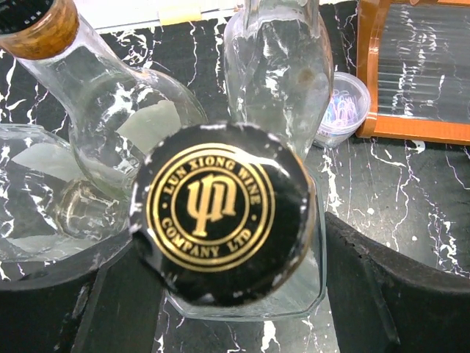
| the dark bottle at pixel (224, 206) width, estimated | 56 mm |
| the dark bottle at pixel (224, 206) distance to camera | 94 mm |
